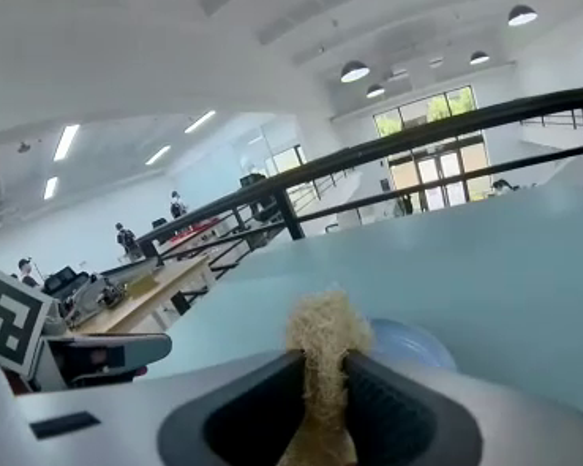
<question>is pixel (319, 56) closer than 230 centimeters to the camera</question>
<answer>No</answer>
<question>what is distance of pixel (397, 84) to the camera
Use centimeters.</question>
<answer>Around 539.7 centimeters</answer>
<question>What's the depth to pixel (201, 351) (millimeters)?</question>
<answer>Around 497 millimeters</answer>
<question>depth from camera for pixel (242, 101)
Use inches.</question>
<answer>Around 137.2 inches</answer>
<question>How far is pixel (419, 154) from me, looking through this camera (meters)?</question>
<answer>Around 6.554 meters</answer>
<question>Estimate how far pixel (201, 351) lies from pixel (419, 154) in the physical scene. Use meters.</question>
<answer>Around 7.875 meters</answer>
